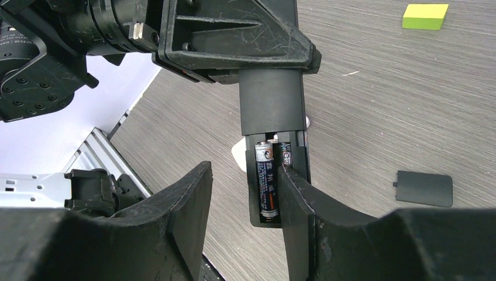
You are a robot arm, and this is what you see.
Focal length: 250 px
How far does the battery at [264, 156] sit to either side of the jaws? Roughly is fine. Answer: 1 centimetre to the right.
